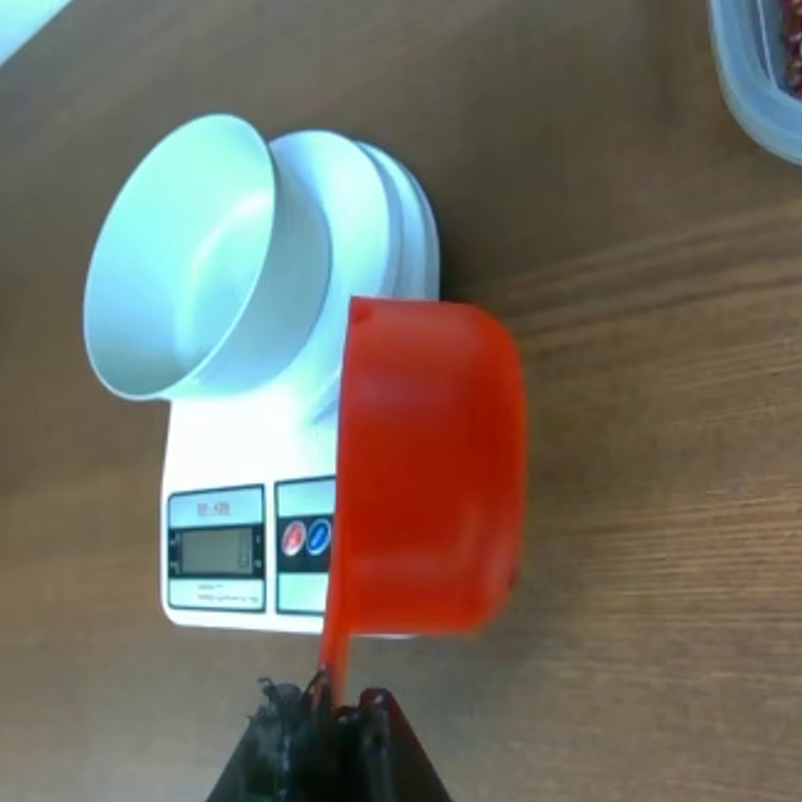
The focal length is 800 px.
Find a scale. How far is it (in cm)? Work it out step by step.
Position in the image: (248, 450)
Edges: (209, 626), (373, 148)
Span in pixels = √((373 − 209)² + (626 − 148)²) = 505 px
Actual span ≈ 22.2 cm
Distance = focal length × actual span ÷ span in pixels = 800 × 22.2 ÷ 505 = 35.2 cm
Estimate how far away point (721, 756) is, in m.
0.231
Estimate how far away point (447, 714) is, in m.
0.292
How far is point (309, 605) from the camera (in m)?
0.327
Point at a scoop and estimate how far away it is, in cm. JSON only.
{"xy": [430, 497], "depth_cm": 11.0}
